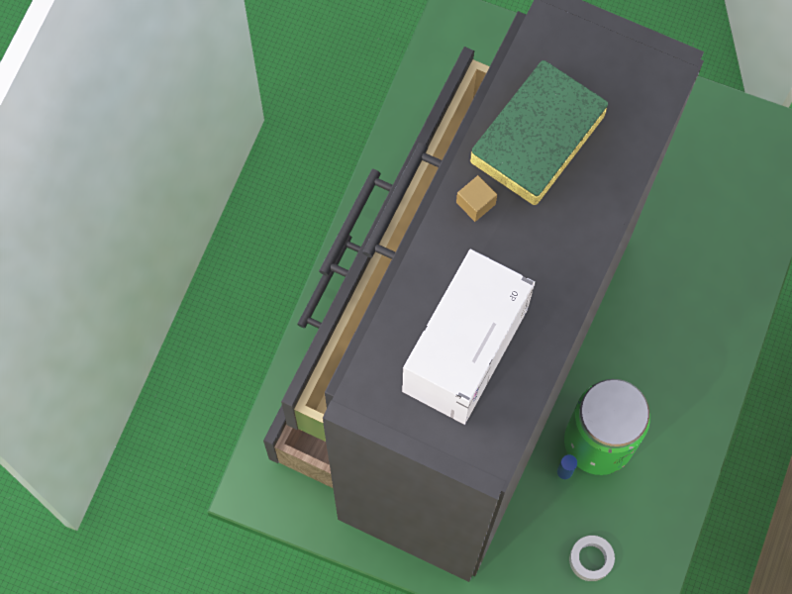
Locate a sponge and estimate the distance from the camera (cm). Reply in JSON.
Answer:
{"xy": [539, 132], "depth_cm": 146.9}

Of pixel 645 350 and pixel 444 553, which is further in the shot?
pixel 645 350

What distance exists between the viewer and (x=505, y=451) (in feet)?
4.605

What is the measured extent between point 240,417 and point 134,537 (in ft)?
0.831

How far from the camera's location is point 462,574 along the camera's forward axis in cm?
182.5

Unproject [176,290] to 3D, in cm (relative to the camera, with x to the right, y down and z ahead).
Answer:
(-35.6, -1.0, 261.5)

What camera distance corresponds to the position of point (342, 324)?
1.601 meters

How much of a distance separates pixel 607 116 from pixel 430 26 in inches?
24.34

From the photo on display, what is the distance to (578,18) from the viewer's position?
153.7 cm

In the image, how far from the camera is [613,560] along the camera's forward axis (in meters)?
1.842

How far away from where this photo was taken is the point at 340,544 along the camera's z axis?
1.865 meters

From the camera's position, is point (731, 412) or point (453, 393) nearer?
point (453, 393)

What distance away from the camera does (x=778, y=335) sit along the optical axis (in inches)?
104.85

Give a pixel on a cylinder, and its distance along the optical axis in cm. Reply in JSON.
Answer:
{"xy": [566, 466], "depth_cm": 184.5}

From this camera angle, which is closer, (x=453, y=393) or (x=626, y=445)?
(x=453, y=393)

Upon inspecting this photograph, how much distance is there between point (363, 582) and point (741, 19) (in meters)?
1.151

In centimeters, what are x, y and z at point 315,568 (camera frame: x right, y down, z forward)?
(-12.7, 42.8, 253.7)

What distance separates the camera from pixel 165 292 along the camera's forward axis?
8.373 feet

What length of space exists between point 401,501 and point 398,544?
0.827 feet
